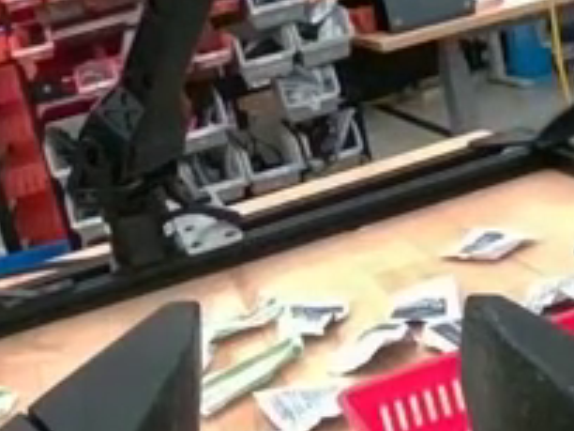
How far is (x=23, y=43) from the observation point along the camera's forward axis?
2334mm

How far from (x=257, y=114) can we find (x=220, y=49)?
0.21 m

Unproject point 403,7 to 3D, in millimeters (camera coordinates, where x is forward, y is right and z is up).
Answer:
(2381, 301, 547)

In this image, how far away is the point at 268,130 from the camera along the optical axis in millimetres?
2445

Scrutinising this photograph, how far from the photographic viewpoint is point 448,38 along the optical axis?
7.750ft

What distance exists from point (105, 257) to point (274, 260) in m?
0.16

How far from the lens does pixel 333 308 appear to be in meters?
0.63

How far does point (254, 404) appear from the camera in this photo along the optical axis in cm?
53.6

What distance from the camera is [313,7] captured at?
7.609ft

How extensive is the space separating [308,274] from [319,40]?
1.69m

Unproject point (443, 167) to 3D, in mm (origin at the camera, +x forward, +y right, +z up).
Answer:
(854, 143, 45)

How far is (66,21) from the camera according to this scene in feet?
7.50

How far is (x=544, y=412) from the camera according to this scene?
8.4cm

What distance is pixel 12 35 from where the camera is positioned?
236.2 centimetres

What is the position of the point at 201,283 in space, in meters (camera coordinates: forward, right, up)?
(0.747, -0.072, -0.055)
